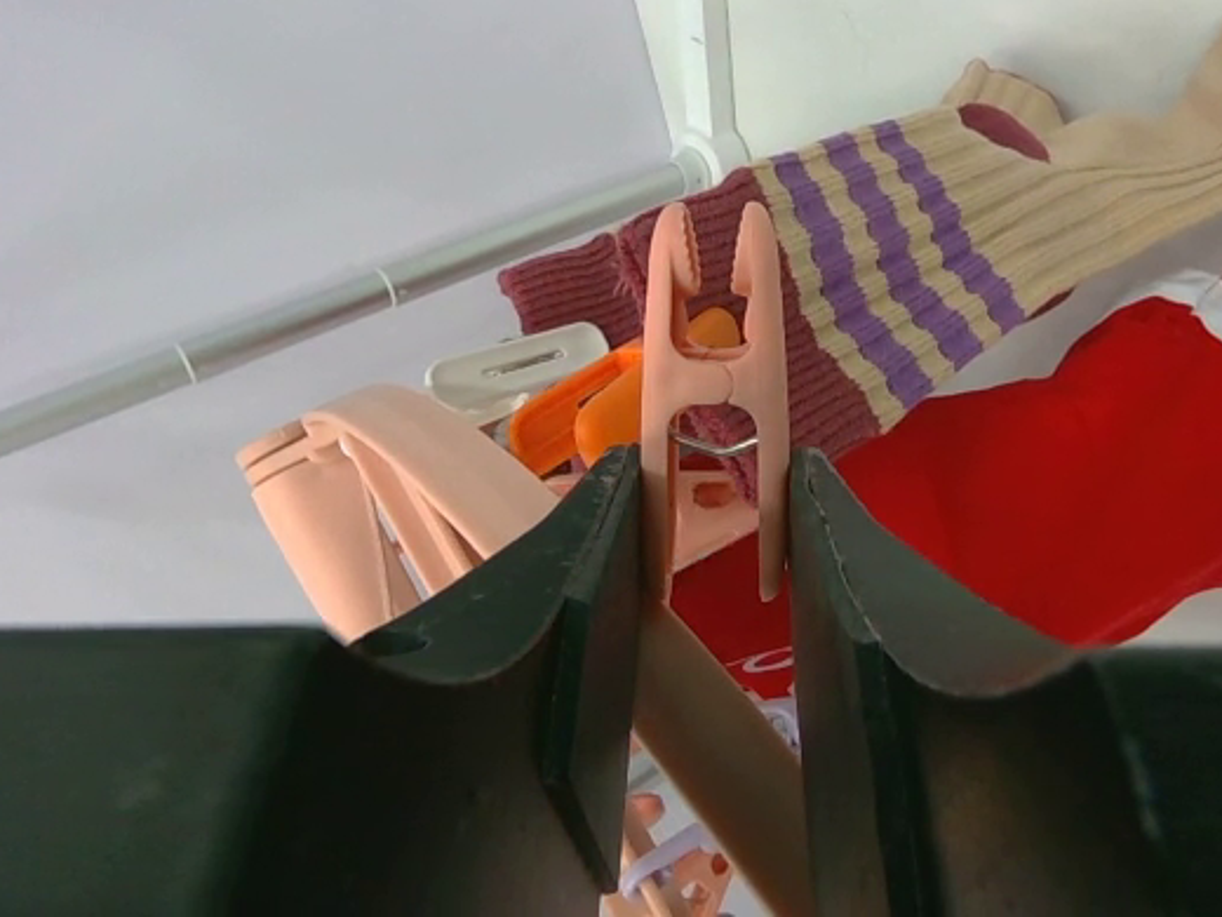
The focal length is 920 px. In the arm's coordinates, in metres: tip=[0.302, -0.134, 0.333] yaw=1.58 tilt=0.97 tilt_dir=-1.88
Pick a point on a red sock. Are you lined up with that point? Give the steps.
Red sock: at (1075, 471)
Going straight down, the gripper lands: right of the picture
Gap right in the picture ~ -0.012 m
Gap up in the picture ~ -0.080 m
Picture right, in the arm's axes = (cos(yaw), sin(yaw)) = (cos(1.58), sin(1.58)) = (-0.009, 1.000)
Picture up, in the arm's axes = (-sin(yaw), cos(yaw)) = (-1.000, -0.009)
Move = gap right * picture right + gap up * picture up = -0.012 * (-0.009, 1.000) + (-0.080) * (-1.000, -0.009) = (0.080, -0.011) m
Goal = tip + move = (0.302, -0.134) + (0.080, -0.011) = (0.382, -0.145) m
Distance to move = sqrt(0.080**2 + (-0.011)**2) = 0.081 m
Lined up (within 0.02 m)? 0.081 >= 0.02, so no
